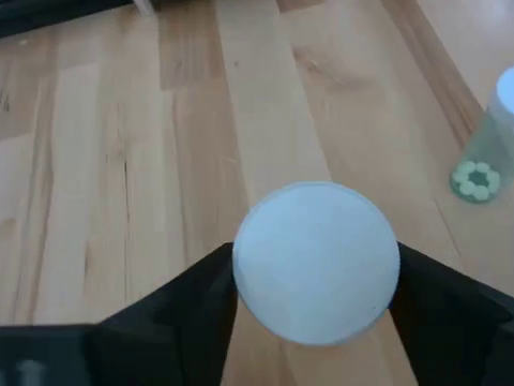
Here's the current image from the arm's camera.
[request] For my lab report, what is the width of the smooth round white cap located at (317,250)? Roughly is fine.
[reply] Approximately 4 centimetres.
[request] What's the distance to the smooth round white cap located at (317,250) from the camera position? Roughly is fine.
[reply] Approximately 9 centimetres.
